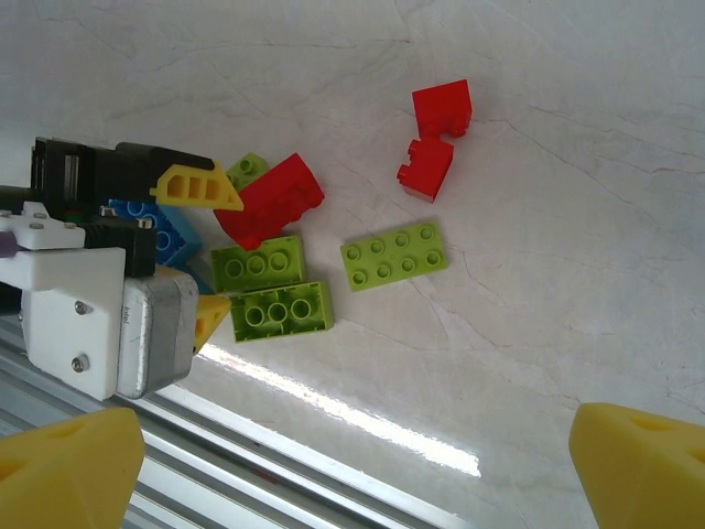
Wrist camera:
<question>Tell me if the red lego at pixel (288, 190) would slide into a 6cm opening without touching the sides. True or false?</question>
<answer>True</answer>
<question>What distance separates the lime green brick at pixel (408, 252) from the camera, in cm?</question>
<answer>27.3cm</answer>
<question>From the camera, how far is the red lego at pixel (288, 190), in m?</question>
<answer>0.264m</answer>
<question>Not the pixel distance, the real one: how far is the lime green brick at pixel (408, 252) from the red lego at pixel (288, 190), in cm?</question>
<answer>8.4cm</answer>
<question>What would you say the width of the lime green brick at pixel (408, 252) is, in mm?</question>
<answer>31mm</answer>
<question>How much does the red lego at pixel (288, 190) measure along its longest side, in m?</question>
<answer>0.064m</answer>
